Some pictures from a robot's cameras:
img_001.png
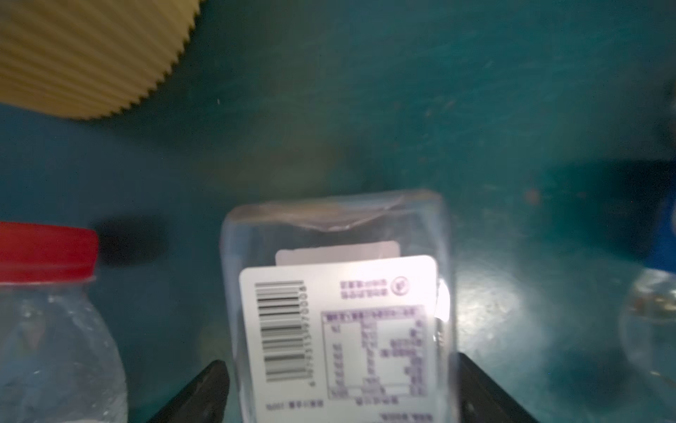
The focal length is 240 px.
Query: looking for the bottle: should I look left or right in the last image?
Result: left
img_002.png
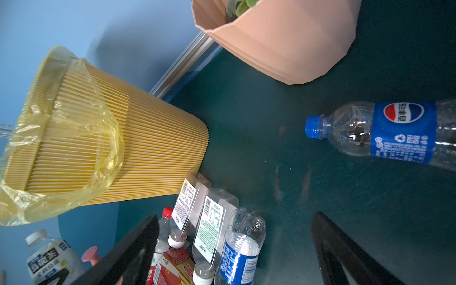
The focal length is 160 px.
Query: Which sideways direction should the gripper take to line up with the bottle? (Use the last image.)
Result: right
